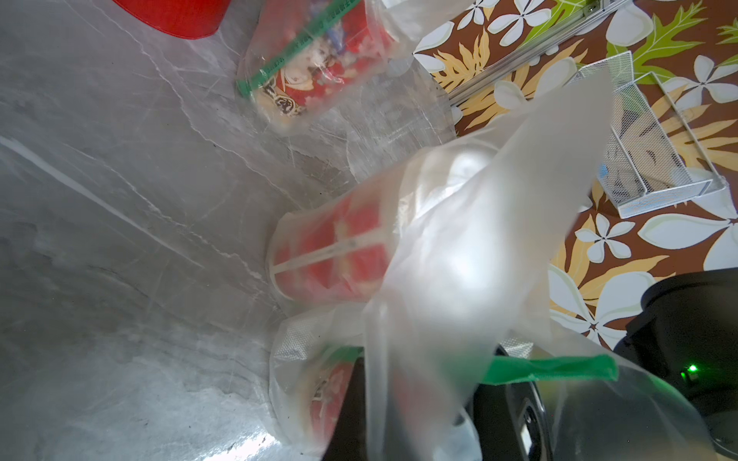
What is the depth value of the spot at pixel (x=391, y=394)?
approx. 75 millimeters
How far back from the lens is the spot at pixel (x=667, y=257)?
approx. 494 millimeters
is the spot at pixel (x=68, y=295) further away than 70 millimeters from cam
yes
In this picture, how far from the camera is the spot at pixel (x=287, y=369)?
approx. 215 millimeters
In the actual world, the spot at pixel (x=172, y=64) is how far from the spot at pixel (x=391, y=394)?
approx. 288 millimeters
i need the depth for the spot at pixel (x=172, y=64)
approx. 222 millimeters
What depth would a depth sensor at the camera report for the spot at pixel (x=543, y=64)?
approx. 688 millimeters
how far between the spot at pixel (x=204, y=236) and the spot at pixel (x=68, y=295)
approx. 79 millimeters
